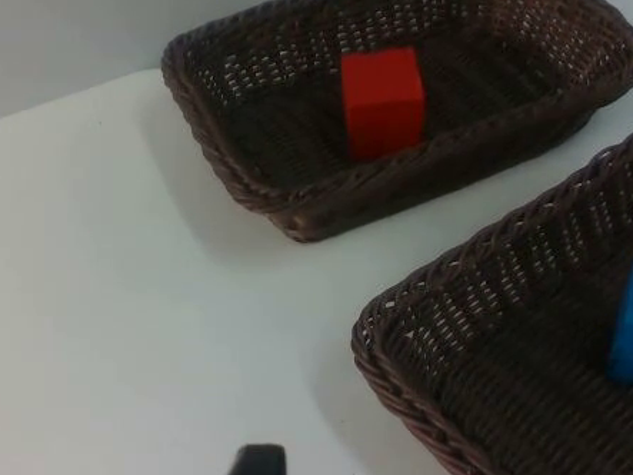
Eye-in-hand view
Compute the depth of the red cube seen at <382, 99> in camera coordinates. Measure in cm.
I'd say 56.2 centimeters.

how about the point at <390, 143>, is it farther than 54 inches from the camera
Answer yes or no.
no

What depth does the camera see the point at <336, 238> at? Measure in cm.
It's roughly 57.8 centimeters from the lens.

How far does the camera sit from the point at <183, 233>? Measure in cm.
The camera is 59.0 centimeters from the point at <183, 233>.

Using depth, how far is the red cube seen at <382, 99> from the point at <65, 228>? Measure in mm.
roughly 233 millimeters

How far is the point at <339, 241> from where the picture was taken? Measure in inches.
Close to 22.7 inches.

